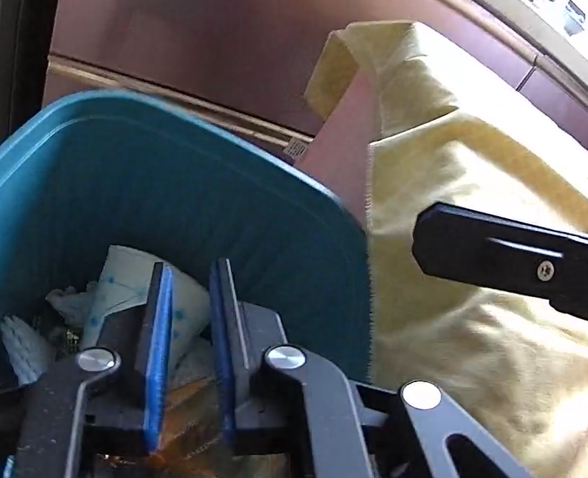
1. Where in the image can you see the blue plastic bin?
[72, 201]
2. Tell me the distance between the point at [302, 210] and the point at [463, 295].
about 4.1 in
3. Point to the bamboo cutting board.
no bamboo cutting board in this image
